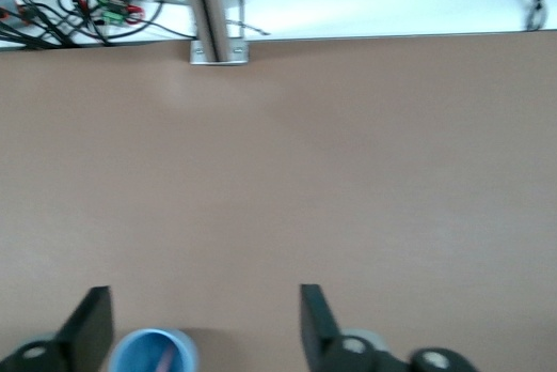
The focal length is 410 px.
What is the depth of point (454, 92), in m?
0.56
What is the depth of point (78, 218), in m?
0.55
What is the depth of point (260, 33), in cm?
62.0
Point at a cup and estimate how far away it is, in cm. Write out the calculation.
Position in the image: (137, 356)
Endpoints: (109, 366), (196, 366)
Span in pixels = 196 - 109 = 87 px
True span ≈ 8.6 cm
Distance from the camera = focal length × true span / span in pixels = 410 × 8.6 / 87 = 40.5 cm
